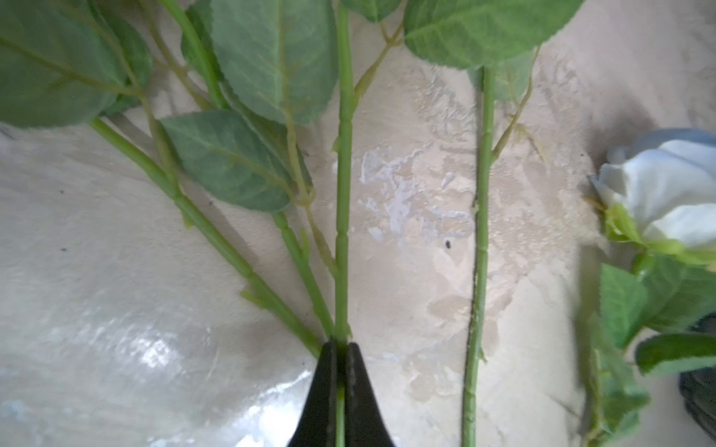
The point at <135, 430> has a depth from the camera of 9 cm.
The camera depth at the point at <324, 285> is 11 cm.
For the point at <121, 66> versus the point at <622, 427>, closer to the camera is the point at <121, 66>.
The distance separating the point at <110, 429> and the point at <74, 86> is roughly 11 cm.
Going straight from the point at <121, 66> to the point at <324, 285> covers 10 cm.
